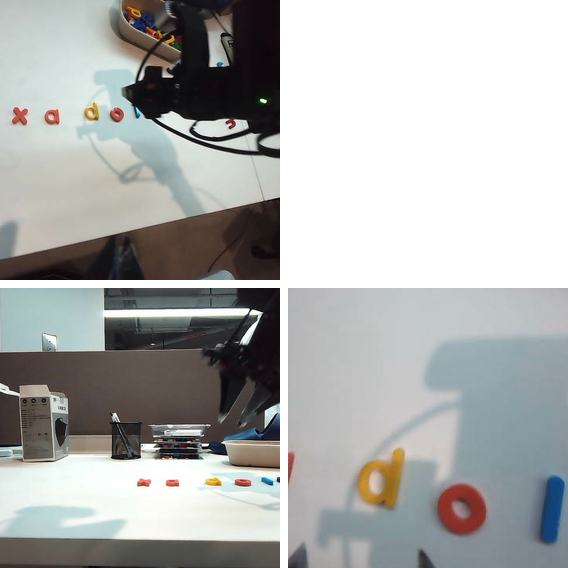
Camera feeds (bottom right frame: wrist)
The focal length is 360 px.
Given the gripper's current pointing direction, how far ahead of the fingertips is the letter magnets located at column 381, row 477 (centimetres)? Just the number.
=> 9.2
